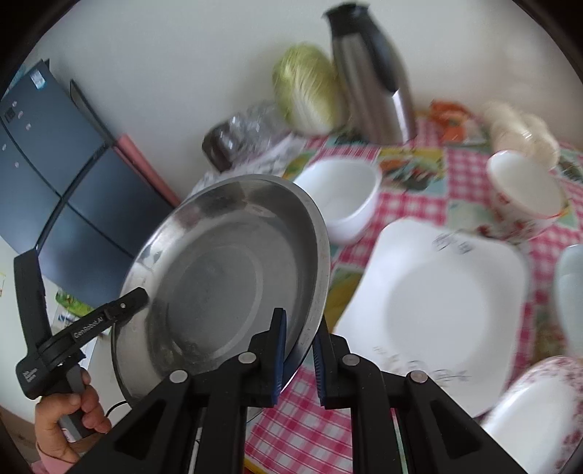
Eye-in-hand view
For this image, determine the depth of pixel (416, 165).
It's about 28.7 centimetres away.

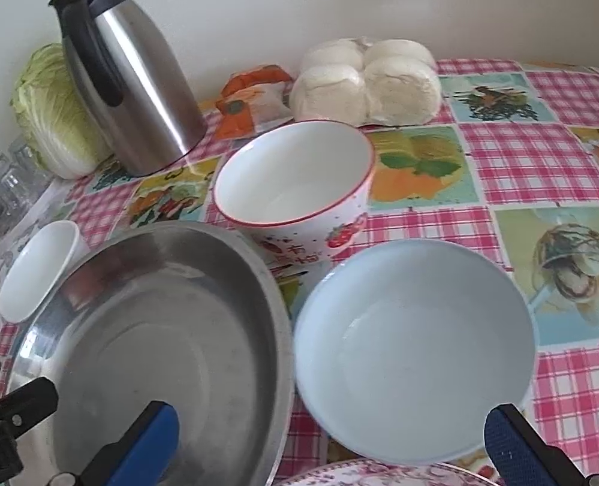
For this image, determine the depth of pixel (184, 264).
It's about 24.1 centimetres away.

